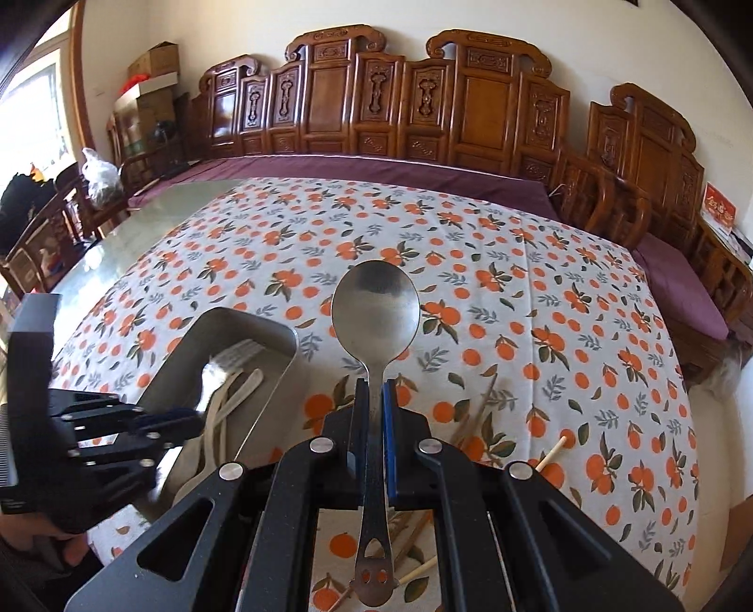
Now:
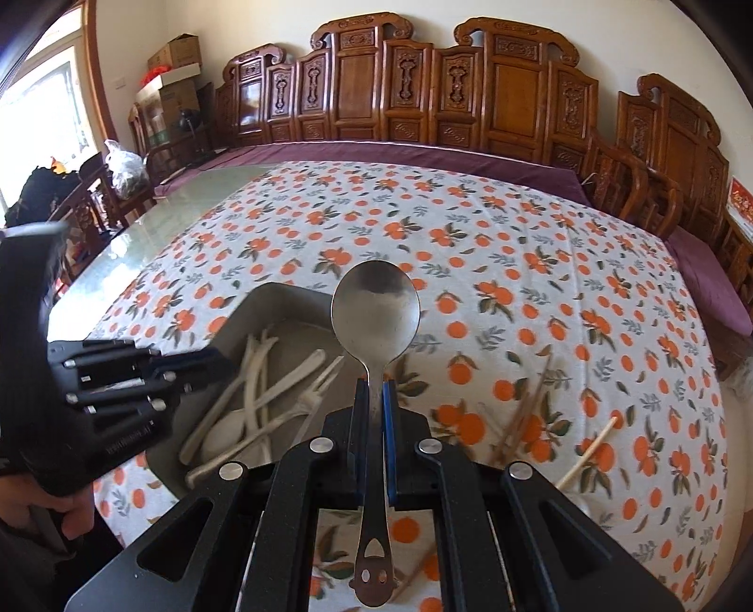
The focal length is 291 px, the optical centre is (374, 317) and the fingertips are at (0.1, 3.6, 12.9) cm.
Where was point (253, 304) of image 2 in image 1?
[204, 328]
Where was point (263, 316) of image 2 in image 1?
[213, 339]
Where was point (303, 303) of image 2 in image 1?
[249, 327]
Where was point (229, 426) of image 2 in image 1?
[189, 455]
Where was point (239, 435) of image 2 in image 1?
[197, 464]
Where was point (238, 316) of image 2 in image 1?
[190, 339]
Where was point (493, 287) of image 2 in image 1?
[441, 307]
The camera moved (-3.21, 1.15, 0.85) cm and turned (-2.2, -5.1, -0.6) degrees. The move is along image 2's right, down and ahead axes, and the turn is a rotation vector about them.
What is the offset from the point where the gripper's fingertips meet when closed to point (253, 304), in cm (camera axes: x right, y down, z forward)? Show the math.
Same point in image 1: (204, 328)
Lens distortion: too large to triangulate
Estimated depth ~ 26.6 cm
Right of the camera ~ -11.8 cm
Down from the camera ~ -1.3 cm
From the fingertips = (right, down, depth) - fingertips = (-11.8, -1.3, 26.6) - (0.1, 3.6, 12.9) = (-11.9, -4.9, 13.7) cm
Between the fingers? no
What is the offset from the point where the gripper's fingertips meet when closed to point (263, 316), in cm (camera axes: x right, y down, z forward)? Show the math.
Same point in image 1: (213, 339)
Lens distortion: too large to triangulate
Estimated depth ~ 28.0 cm
Right of the camera ~ -11.3 cm
Down from the camera ~ -0.1 cm
From the fingertips = (right, down, depth) - fingertips = (-11.3, -0.1, 28.0) - (0.1, 3.6, 12.9) = (-11.4, -3.7, 15.1) cm
Between the fingers? no
